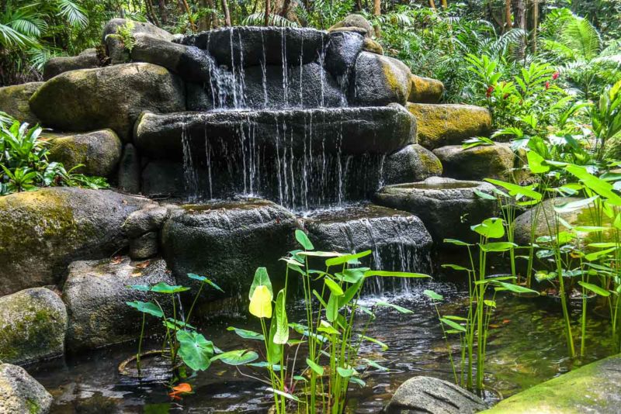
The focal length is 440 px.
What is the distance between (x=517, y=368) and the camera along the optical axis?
2.67 metres

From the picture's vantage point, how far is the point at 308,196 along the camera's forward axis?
19.5ft

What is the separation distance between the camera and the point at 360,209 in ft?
17.3

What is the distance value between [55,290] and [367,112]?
3.99 m

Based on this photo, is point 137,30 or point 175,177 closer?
point 175,177

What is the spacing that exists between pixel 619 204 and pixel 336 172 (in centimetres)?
440

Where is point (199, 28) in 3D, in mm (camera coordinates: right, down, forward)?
(-3008, -4831, 11781)

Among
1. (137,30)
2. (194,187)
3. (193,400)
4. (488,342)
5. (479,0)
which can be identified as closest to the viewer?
(193,400)

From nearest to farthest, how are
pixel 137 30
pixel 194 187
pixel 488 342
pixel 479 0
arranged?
pixel 488 342
pixel 194 187
pixel 137 30
pixel 479 0

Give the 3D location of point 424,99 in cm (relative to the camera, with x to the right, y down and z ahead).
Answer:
(209, -197, 800)

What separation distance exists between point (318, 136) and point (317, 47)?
233 cm

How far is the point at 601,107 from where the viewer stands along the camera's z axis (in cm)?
331

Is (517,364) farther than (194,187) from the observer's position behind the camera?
No

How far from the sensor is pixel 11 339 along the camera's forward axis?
3035mm

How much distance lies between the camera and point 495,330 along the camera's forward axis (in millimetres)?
3350

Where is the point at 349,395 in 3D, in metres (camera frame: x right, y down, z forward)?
(0.22, 1.06, 2.44)

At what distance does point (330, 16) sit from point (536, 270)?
893cm

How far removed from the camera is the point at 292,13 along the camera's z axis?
479 inches

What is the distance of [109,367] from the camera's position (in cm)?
300

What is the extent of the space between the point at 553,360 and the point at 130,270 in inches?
129

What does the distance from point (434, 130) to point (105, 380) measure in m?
5.91

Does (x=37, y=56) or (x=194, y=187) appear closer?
(x=194, y=187)

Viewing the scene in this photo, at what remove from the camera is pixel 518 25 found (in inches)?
461
